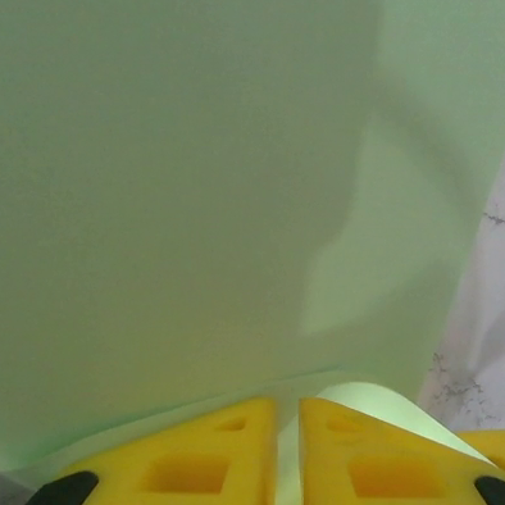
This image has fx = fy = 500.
Compute the distance from the fingertips to the green paper at (227, 165). In inches, please. A rough figure will do.
=> Approximately 2 in
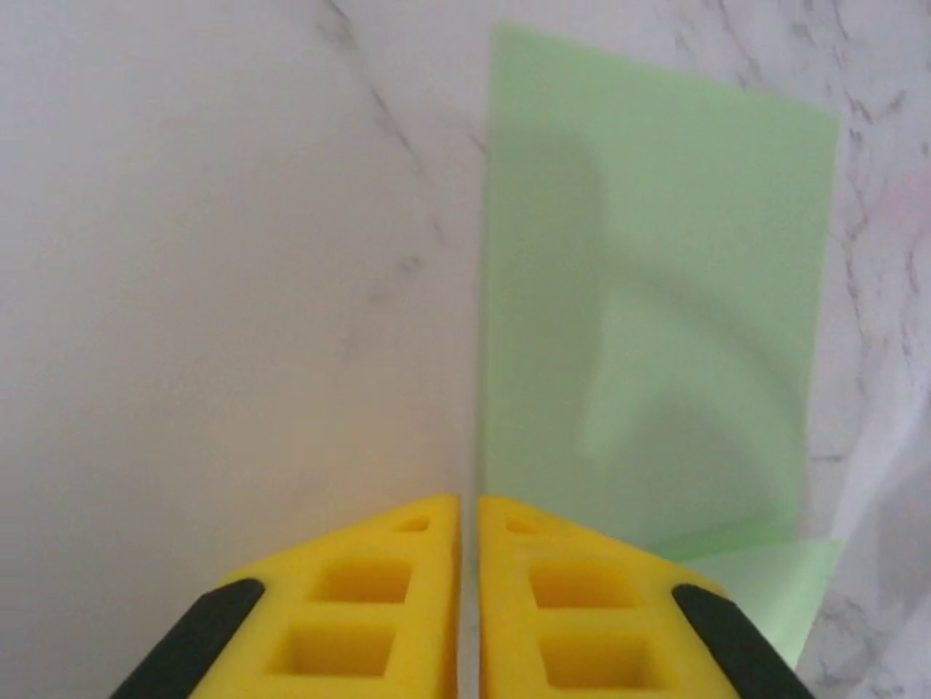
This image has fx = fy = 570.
Compute the distance from the fingertips to the green paper at (661, 197). In inches, please. A rough figure will do.
=> Approximately 3 in
